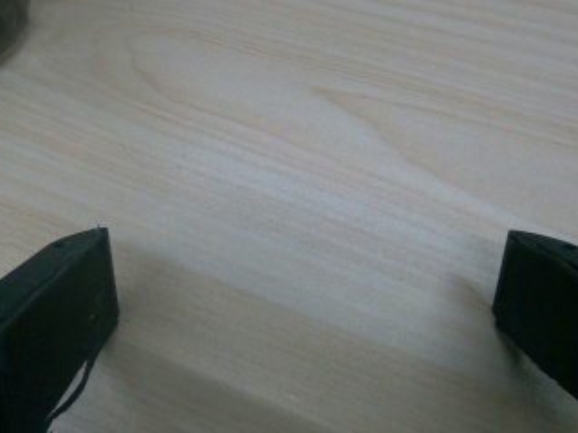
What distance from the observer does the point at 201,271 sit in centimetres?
10.2

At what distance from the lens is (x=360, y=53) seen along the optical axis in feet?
0.45

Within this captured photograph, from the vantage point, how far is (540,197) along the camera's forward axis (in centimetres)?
11.5

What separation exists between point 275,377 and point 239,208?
0.149ft

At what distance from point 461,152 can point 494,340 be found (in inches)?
2.16

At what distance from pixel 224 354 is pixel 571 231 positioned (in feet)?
0.32

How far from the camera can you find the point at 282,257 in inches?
4.12

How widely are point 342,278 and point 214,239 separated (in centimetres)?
3.6

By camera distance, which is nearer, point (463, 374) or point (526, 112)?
point (463, 374)

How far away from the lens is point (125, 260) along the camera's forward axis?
4.03 inches

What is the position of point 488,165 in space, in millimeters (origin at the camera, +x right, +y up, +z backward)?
(59, 15, -119)

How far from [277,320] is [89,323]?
4.4cm

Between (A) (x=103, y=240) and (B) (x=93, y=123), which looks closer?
(A) (x=103, y=240)

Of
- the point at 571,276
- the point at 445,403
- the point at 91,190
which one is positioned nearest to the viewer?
the point at 571,276

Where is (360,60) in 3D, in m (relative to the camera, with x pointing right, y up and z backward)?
(0.024, 0.054, -0.136)

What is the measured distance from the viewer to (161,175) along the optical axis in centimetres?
11.4

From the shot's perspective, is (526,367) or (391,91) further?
(391,91)

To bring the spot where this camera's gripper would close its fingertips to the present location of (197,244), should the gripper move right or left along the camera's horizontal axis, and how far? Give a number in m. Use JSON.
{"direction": "left", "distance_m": 0.028}

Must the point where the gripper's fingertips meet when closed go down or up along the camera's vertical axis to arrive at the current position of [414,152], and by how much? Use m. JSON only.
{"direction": "up", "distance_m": 0.026}

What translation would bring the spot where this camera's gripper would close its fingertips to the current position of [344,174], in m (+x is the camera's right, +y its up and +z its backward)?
(0.013, 0.019, -0.004)

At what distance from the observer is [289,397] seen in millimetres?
90

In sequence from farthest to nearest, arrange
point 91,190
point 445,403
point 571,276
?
point 91,190 → point 445,403 → point 571,276

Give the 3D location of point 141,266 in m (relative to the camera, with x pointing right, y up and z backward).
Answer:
(-0.039, -0.013, -0.102)

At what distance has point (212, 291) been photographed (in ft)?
0.33

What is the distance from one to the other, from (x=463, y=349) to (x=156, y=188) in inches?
3.59

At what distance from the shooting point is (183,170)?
11.5cm

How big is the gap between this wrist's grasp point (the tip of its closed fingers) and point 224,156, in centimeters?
3.4
